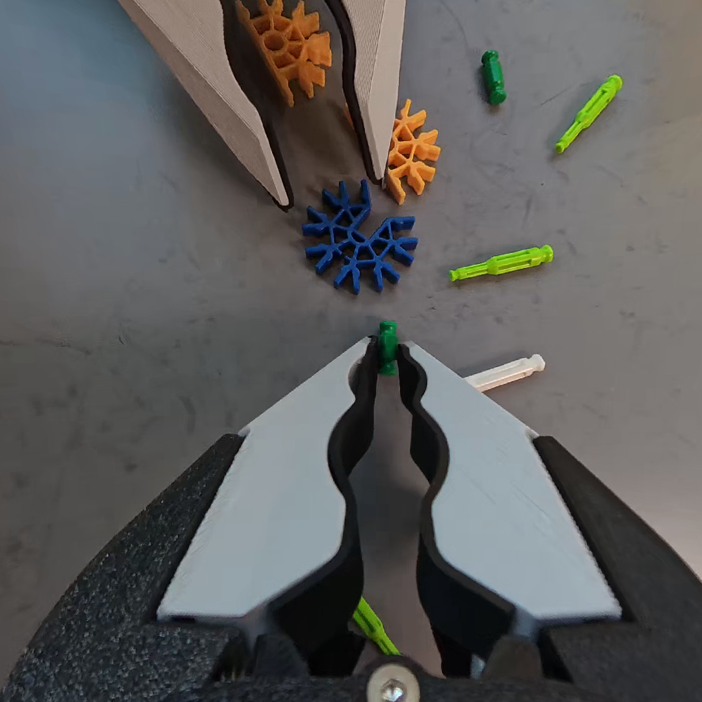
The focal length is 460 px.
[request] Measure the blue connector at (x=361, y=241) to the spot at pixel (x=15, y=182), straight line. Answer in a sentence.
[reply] The spot at pixel (x=15, y=182) lies at a distance from the blue connector at (x=361, y=241) of about 11 cm.
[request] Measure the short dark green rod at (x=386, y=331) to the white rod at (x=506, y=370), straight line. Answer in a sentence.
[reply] The white rod at (x=506, y=370) lies at a distance from the short dark green rod at (x=386, y=331) of about 4 cm.
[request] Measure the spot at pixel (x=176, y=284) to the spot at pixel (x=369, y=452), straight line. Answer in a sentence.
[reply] The spot at pixel (x=369, y=452) lies at a distance from the spot at pixel (x=176, y=284) of about 8 cm.
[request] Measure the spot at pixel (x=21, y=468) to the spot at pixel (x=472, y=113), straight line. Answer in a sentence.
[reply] The spot at pixel (x=472, y=113) lies at a distance from the spot at pixel (x=21, y=468) of about 19 cm.
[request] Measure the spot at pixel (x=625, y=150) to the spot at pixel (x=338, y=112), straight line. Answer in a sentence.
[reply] The spot at pixel (x=338, y=112) lies at a distance from the spot at pixel (x=625, y=150) of about 11 cm.
